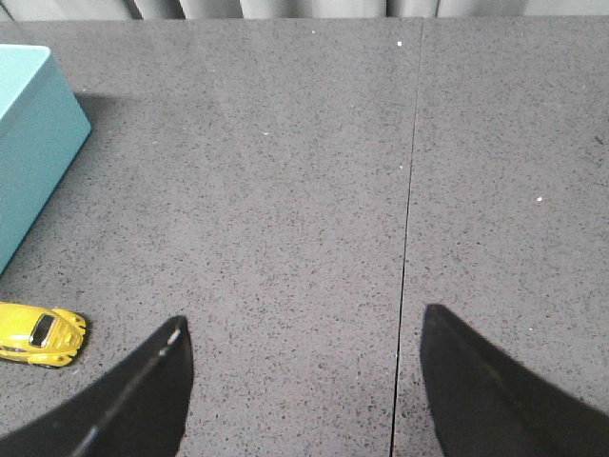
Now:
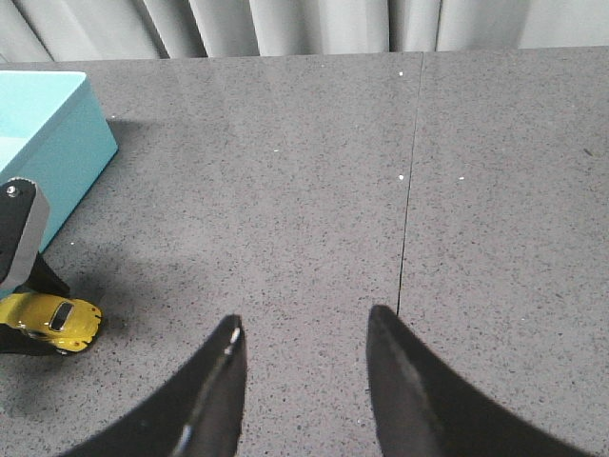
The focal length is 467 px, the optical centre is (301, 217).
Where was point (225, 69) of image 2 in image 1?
[206, 33]
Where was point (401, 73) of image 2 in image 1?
[399, 43]
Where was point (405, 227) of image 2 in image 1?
[407, 224]
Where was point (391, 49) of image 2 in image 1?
[388, 14]
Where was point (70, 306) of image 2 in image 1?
[53, 318]
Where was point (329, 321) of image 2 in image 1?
[329, 330]
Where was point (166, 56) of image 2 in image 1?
[138, 17]
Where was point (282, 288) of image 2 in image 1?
[277, 292]
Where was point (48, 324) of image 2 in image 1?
[28, 337]
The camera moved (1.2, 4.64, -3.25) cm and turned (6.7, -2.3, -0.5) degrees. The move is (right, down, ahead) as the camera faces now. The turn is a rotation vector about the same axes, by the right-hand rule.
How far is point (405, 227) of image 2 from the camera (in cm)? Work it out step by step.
Same point in image 1: (407, 224)
Lens distortion: small
Without the rotation = (407, 224) rotated by (-6.7, 2.3, 0.5) degrees = (428, 280)
Disparity in y = 280 − 227 = 53 px
Pixels from centre = 280 − 217 = 63 px
Depth = (focal length × move down − pixels from centre × move ahead) / disparity = (467 × 4.64 − 63 × (-3.25)) / 53 = (2166.88 − (-204.75)) / 53 = 2371.63 / 53 = 44.7 cm
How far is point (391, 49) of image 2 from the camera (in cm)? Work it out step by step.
Same point in image 1: (388, 14)
Lens distortion: small
Without the rotation = (388, 14) rotated by (-6.7, 2.3, 0.5) degrees = (405, 76)
Disparity in y = 76 − 49 = 27 px
Pixels from centre = 76 − 217 = -141 px
Depth = (focal length × move down − pixels from centre × move ahead) / disparity = (467 × 4.64 − (-141) × (-3.25)) / 27 = (2166.88 − 458.25) / 27 = 1708.63 / 27 = 63.3 cm
